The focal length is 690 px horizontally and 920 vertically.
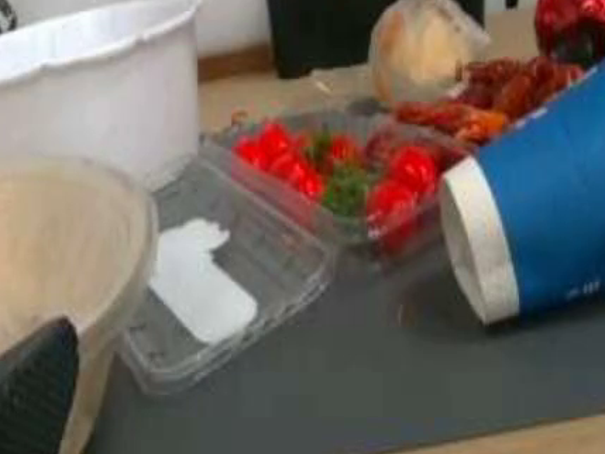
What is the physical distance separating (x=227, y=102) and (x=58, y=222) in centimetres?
36.0

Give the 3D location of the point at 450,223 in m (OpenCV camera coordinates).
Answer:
(0.064, -0.001, 0.293)

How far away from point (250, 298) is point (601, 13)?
1.136ft

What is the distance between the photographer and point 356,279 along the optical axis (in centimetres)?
33.6

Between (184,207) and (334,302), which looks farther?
(184,207)

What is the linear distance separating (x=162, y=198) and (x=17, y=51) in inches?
8.25

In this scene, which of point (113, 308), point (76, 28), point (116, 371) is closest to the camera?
point (113, 308)

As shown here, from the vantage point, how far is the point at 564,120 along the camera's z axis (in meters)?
0.274

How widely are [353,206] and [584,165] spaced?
0.136 metres

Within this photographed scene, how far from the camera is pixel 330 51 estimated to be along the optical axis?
691mm

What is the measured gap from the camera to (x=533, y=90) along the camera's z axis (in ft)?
1.394

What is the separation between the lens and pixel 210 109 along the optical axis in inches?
25.95

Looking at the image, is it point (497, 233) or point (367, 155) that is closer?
point (497, 233)

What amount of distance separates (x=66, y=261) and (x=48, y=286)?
0.056 ft

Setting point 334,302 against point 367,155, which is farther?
point 367,155

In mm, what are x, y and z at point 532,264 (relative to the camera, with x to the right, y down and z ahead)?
(90, 11, 268)

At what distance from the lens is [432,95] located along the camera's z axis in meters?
0.510

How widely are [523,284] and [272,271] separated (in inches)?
4.82

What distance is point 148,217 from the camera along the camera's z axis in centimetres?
25.8

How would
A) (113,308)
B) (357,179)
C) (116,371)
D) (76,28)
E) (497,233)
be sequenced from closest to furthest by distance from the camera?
(113,308), (497,233), (116,371), (357,179), (76,28)

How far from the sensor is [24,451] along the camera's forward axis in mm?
94

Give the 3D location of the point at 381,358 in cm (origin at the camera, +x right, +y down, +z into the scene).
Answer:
(3.3, 4.1, 28.1)

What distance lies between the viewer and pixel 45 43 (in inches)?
23.31
